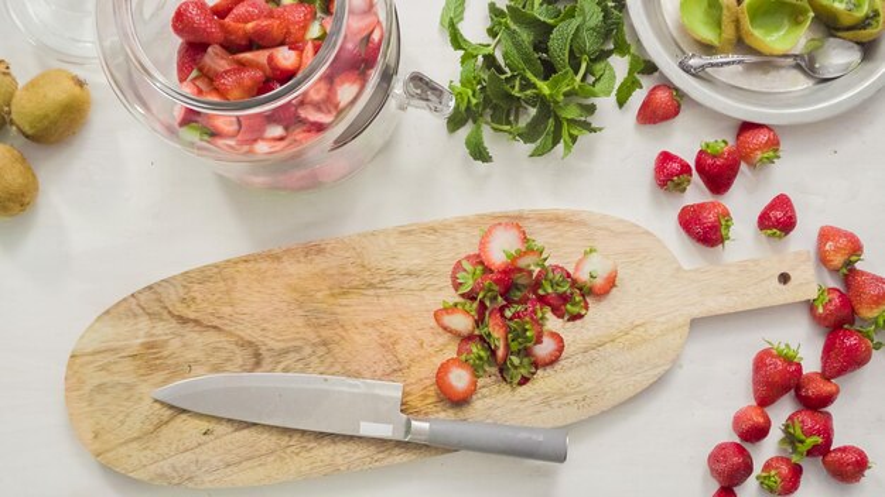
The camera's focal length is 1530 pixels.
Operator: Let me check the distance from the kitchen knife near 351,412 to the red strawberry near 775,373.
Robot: 13 inches.
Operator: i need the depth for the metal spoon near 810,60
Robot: 46 inches.
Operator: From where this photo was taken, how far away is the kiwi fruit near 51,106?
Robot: 44 inches.
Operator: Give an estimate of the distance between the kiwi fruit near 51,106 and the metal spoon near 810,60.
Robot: 23 inches.
